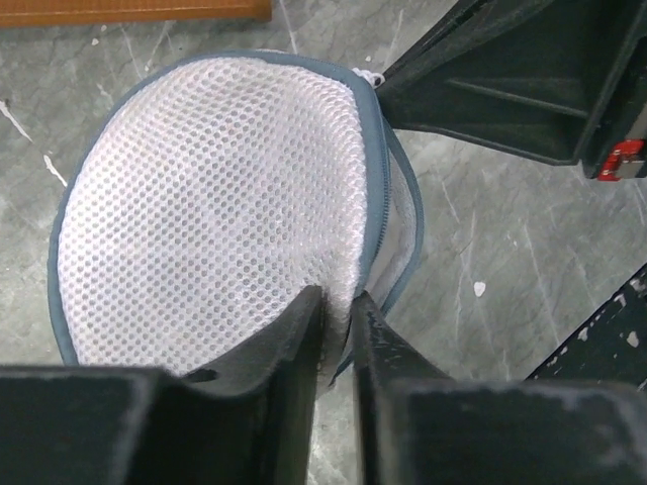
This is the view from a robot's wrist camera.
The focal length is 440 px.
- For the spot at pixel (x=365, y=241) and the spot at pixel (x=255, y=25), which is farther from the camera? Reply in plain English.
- The more distant is the spot at pixel (x=255, y=25).
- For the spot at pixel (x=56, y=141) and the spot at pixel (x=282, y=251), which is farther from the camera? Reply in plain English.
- The more distant is the spot at pixel (x=56, y=141).
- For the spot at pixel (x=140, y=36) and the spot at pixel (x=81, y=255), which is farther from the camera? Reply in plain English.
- The more distant is the spot at pixel (x=140, y=36).
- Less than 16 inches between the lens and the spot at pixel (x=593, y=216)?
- yes
